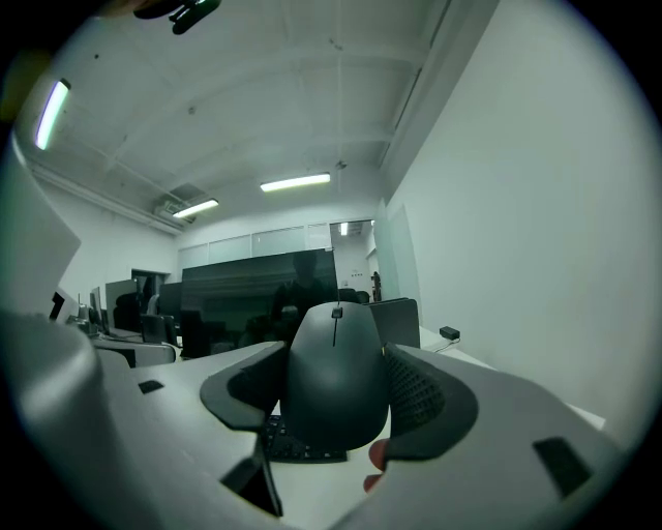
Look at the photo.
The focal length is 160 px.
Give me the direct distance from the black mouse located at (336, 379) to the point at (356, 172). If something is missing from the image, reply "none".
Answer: 4.40 m.
